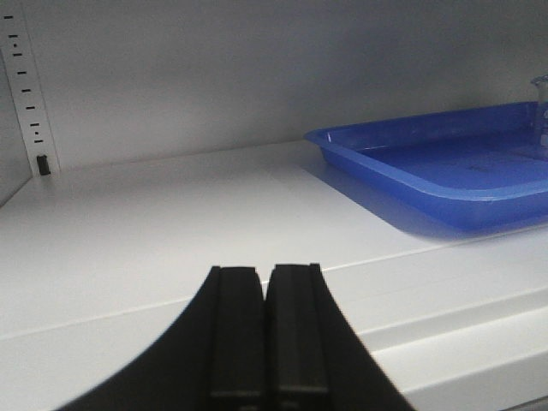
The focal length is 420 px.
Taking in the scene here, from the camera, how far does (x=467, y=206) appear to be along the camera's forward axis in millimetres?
247

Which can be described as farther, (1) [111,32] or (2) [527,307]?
(1) [111,32]

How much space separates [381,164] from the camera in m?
0.314

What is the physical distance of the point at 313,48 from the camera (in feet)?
1.857

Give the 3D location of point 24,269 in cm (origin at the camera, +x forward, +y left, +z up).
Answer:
(26.7, 15.1, -5.2)

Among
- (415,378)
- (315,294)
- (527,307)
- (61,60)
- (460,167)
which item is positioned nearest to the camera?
(315,294)

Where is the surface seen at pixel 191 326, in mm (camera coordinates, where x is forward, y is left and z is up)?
(84, 14, -28)

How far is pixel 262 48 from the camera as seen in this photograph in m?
0.548

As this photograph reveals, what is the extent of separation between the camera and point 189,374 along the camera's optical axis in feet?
0.230

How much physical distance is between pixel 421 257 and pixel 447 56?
48.3 centimetres

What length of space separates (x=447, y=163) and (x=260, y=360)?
0.385 meters

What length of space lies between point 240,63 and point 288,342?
1.649 feet

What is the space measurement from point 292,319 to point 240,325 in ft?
0.036

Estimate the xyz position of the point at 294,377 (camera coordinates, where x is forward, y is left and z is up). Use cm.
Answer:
(7.2, -0.5, -3.2)

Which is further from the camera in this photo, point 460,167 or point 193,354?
point 460,167

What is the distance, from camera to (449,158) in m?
0.426

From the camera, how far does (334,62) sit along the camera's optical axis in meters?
0.579

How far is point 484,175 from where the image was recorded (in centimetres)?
36.6

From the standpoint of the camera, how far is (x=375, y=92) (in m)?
0.607

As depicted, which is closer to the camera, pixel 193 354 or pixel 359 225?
pixel 193 354

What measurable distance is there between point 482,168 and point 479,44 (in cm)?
33.4

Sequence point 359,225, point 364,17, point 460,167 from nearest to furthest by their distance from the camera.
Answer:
point 359,225
point 460,167
point 364,17

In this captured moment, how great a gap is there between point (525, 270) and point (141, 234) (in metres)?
0.239
